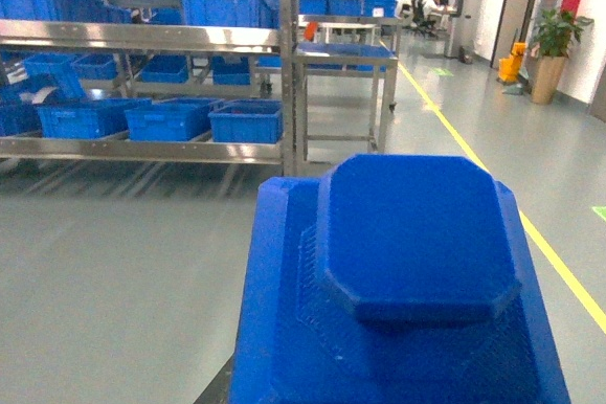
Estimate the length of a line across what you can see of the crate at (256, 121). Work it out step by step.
Actual size ≈ 36.4 cm
Edge pixels: (210, 121), (282, 121)
Size in the image = 282 − 210 = 72 px
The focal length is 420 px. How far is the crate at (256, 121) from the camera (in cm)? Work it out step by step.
Depth = focal length × actual size ÷ size in the image = 420 × 36.4 ÷ 72 = 212.3 cm
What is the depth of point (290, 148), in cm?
235.6
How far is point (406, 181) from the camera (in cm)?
6.5
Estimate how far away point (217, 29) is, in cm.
190.7
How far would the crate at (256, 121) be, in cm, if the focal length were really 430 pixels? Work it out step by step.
Depth = focal length × actual size ÷ size in the image = 430 × 36.4 ÷ 72 = 217.4 cm
